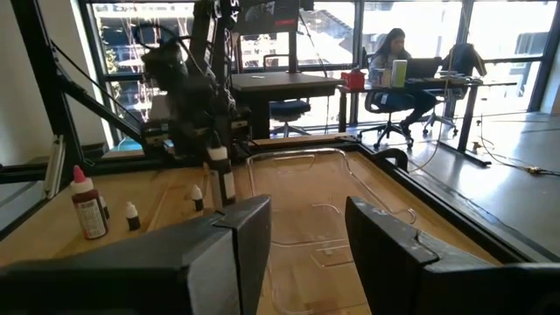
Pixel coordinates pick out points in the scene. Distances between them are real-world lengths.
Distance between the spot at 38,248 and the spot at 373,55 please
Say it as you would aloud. two hundred seventy-four centimetres
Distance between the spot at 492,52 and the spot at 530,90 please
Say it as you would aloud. ninety-one centimetres
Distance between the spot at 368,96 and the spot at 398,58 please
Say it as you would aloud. fifty-eight centimetres
